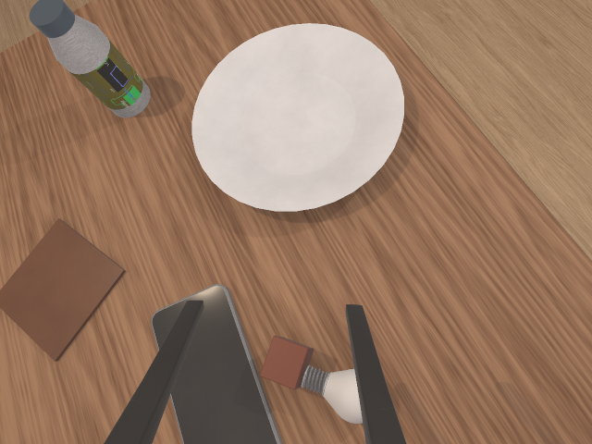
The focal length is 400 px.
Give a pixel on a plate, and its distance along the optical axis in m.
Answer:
[298,117], 0.373 m

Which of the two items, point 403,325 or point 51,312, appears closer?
point 403,325

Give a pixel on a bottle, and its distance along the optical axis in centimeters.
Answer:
[91,57], 33.8 centimeters

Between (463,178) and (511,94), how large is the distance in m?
0.97

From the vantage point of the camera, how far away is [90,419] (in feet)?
1.06

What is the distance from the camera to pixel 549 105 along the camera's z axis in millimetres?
1086

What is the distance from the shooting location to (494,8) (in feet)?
3.98

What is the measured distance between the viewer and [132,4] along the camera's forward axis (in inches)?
18.29

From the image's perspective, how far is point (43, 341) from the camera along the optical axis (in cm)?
34.8

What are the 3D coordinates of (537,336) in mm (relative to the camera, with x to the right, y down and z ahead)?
(174, 82, 286)

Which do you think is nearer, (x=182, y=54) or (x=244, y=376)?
(x=244, y=376)

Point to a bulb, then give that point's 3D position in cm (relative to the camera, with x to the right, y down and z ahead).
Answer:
(336, 391), at (2.7, 11.6, 27.0)

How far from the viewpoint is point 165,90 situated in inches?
16.39

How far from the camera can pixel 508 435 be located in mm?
271

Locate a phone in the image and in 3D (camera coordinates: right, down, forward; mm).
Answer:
[216,376], at (-62, 121, 309)

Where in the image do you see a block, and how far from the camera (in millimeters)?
(287,362), 279 millimeters

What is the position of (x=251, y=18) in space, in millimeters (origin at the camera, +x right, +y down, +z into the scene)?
(-48, -219, 426)

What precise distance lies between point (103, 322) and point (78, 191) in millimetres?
137

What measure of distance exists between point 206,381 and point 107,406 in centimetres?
9.0

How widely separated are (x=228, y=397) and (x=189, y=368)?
3.9 centimetres

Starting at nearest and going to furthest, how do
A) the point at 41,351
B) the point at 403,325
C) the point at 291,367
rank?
the point at 291,367, the point at 403,325, the point at 41,351

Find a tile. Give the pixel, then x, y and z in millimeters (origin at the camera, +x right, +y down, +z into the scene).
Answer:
(58, 289), at (-216, 61, 362)

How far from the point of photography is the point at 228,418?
0.976ft
